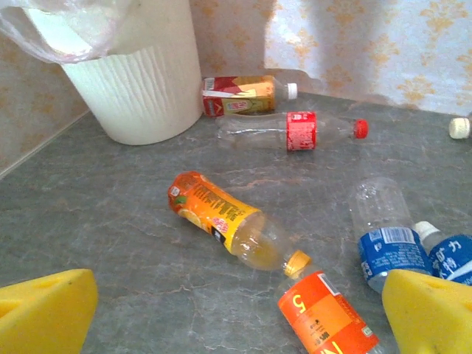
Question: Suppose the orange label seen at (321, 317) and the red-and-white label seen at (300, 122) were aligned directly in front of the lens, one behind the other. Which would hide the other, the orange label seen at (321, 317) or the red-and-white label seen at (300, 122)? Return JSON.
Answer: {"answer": "the orange label"}

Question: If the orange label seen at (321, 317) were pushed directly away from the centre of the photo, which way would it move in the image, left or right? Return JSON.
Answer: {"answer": "right"}

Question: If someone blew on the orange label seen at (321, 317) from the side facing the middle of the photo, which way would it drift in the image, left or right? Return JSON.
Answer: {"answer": "right"}

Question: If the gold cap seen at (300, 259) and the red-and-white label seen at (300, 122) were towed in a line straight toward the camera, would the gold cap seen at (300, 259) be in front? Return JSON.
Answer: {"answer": "yes"}

